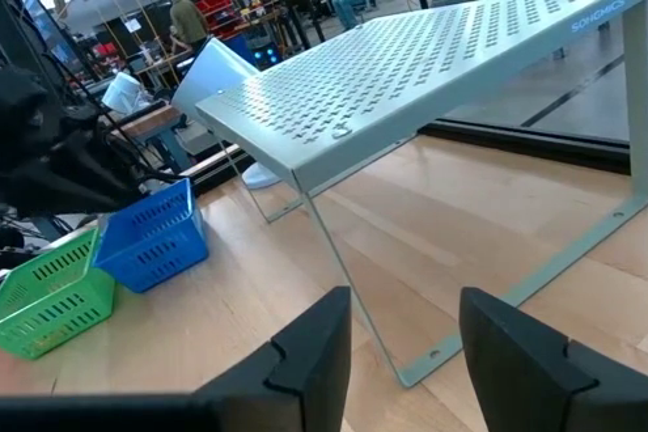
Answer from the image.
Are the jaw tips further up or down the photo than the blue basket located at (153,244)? down
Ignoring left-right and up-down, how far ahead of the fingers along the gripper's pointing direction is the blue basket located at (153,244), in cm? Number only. 32.1
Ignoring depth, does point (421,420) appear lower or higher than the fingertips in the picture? lower
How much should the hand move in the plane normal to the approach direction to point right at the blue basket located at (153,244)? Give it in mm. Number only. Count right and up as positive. -243, -114
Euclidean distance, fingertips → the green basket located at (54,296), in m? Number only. 0.444
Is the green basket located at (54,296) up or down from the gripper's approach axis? down
